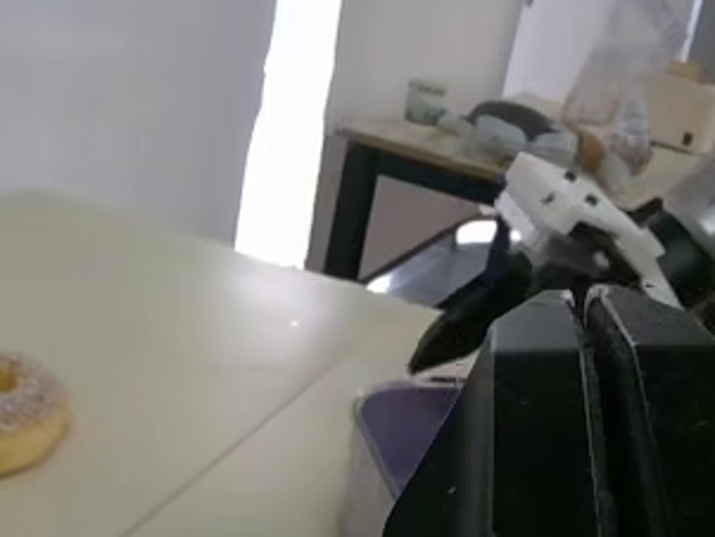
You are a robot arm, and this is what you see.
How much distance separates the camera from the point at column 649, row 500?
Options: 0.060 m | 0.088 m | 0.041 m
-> 0.060 m
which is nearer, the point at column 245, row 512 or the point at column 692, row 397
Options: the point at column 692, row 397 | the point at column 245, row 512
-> the point at column 692, row 397
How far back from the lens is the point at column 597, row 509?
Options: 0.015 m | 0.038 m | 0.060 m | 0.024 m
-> 0.060 m
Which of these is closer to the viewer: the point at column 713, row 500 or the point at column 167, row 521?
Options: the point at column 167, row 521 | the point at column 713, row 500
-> the point at column 713, row 500
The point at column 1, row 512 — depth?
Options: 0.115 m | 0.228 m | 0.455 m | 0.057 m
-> 0.455 m
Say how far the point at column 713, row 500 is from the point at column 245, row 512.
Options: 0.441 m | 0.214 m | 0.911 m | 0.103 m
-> 0.441 m
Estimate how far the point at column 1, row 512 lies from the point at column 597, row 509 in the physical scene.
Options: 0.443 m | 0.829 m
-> 0.443 m
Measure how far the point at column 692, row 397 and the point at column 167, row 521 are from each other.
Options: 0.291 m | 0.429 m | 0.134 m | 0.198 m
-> 0.429 m
